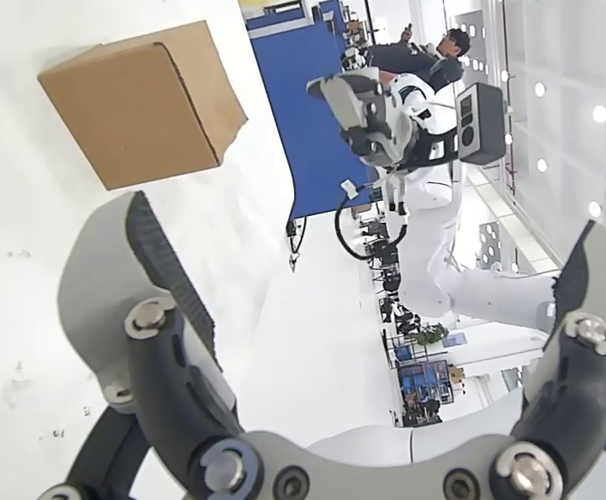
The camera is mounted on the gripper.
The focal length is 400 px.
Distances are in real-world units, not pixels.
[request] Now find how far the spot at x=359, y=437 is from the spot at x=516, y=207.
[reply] Approximately 755.4 cm
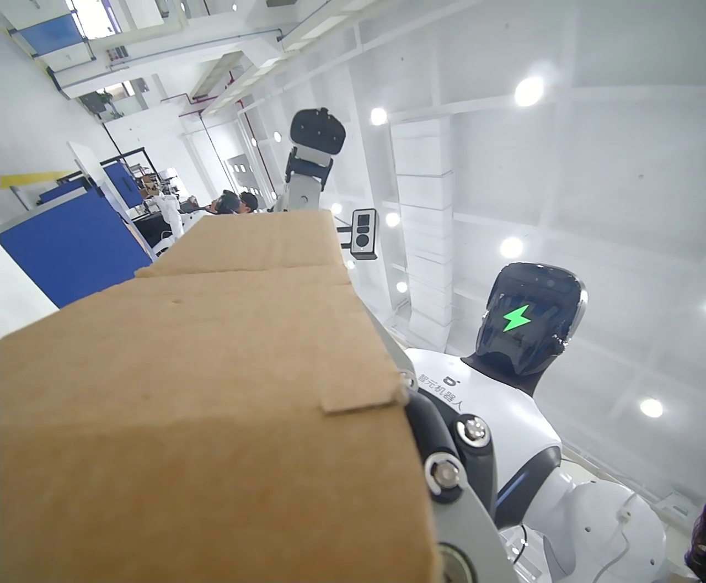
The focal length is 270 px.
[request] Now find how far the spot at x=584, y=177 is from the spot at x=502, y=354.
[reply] Approximately 459.6 cm
